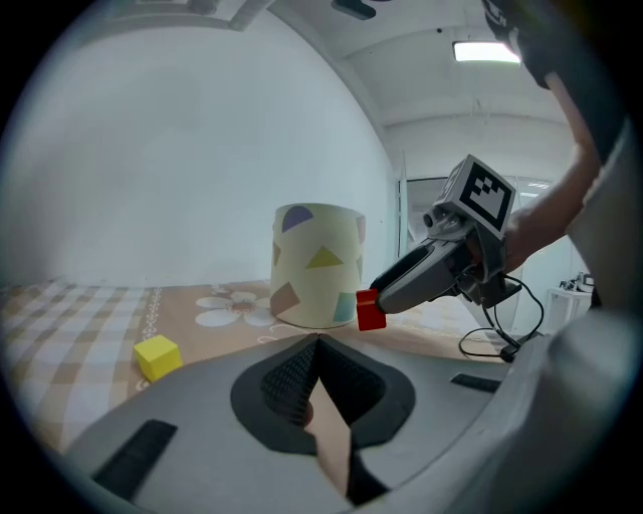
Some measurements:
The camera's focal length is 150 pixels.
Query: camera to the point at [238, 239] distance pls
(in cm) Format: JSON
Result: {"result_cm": 45.0}
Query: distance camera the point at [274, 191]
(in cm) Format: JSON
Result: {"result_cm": 54.8}
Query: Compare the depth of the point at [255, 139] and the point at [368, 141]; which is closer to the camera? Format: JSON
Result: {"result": "point at [255, 139]"}
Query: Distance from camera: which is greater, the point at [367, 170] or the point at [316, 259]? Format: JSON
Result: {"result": "point at [367, 170]"}
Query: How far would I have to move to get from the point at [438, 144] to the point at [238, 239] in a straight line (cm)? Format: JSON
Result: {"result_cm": 329.8}
